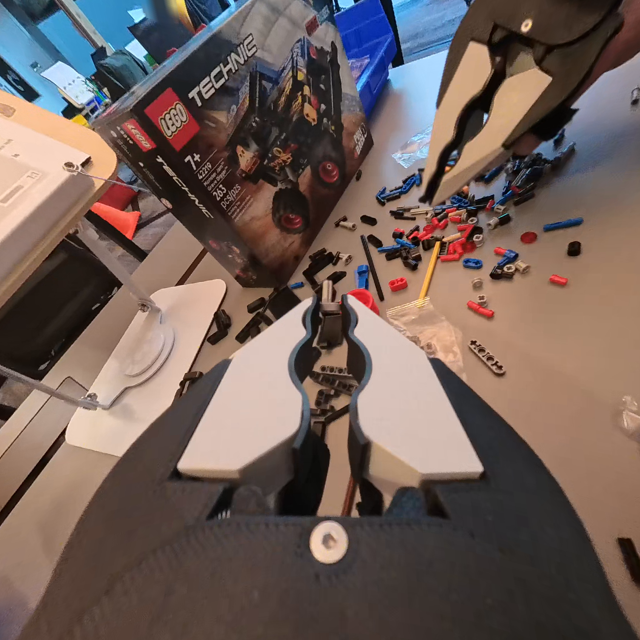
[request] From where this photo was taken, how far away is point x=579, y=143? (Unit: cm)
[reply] 27 centimetres.
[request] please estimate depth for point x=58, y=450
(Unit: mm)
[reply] 364 millimetres.
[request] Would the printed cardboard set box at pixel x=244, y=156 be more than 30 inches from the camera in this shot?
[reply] No.
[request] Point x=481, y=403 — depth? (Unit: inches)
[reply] 3 inches.
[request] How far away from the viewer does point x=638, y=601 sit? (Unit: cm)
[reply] 12 centimetres.
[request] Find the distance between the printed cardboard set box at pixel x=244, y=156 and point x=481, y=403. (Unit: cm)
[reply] 29 centimetres.
